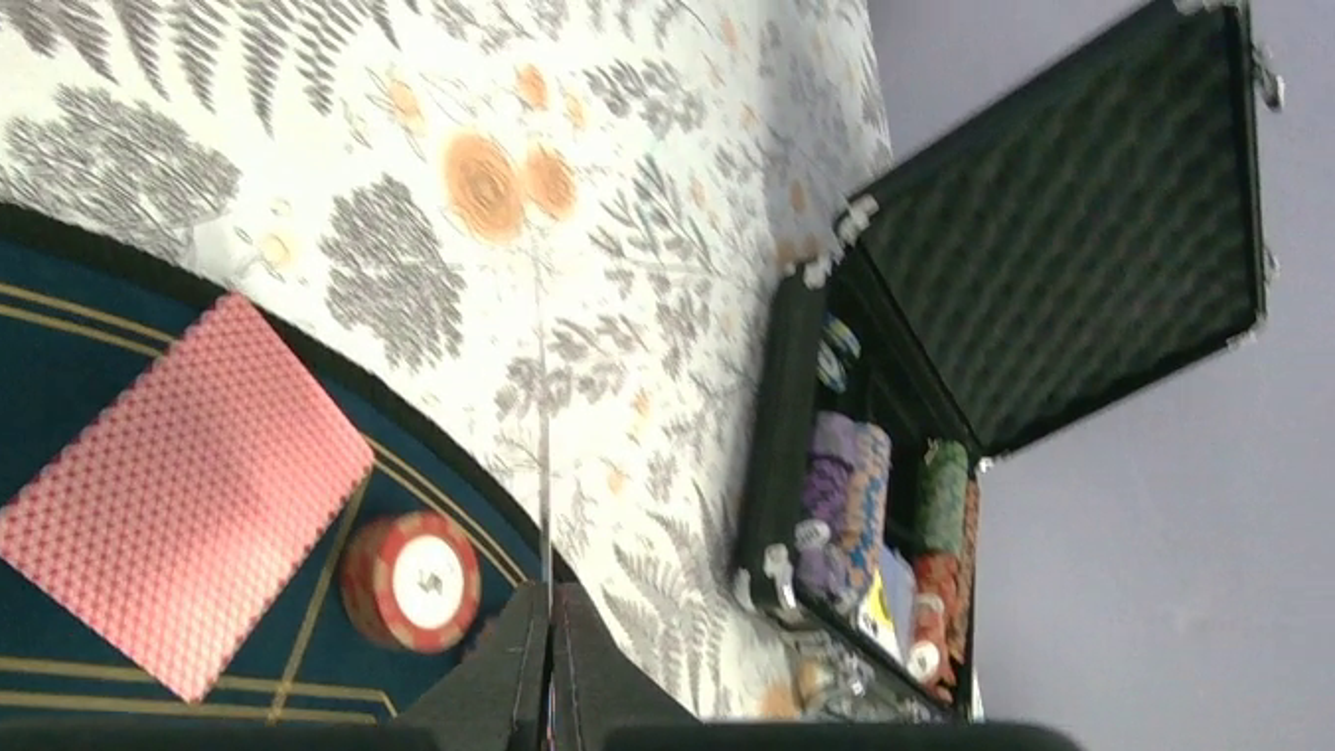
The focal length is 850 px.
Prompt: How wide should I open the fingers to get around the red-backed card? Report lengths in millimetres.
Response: ~86 mm.

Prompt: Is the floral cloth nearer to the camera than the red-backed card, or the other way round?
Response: The red-backed card.

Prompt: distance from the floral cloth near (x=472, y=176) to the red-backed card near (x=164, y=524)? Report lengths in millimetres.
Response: ~171 mm.

